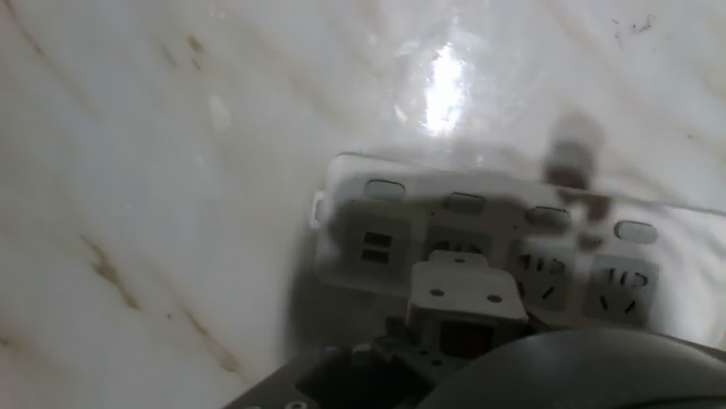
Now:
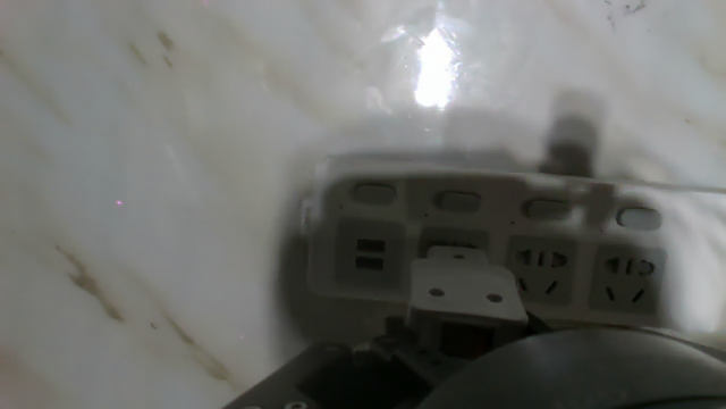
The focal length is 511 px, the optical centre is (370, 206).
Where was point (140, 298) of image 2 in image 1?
[157, 288]
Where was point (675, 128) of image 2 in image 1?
[676, 146]
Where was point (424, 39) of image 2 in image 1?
[439, 51]
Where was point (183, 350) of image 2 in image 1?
[196, 340]
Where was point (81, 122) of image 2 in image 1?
[110, 118]
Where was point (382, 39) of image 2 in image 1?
[400, 51]
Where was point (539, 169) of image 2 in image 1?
[541, 178]
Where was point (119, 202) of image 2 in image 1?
[143, 196]
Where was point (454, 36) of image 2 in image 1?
[468, 51]
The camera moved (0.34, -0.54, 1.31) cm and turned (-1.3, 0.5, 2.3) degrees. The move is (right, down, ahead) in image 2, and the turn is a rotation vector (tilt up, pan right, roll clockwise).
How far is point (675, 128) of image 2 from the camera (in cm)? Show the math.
Same point in image 1: (676, 146)
Lens distortion: small
Without the rotation = (676, 146) rotated by (1.3, -0.5, -2.3) degrees = (668, 122)
Shift in x = 668 - 675 = -7 px, too small to triangulate
Depth by eye ≈ 26.5 cm
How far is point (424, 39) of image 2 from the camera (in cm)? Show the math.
Same point in image 1: (439, 51)
Lens distortion: small
Without the rotation = (439, 51) rotated by (1.3, -0.5, -2.3) degrees = (428, 36)
Shift in x = 428 - 424 = 4 px, too small to triangulate
Depth by eye ≈ 26.4 cm
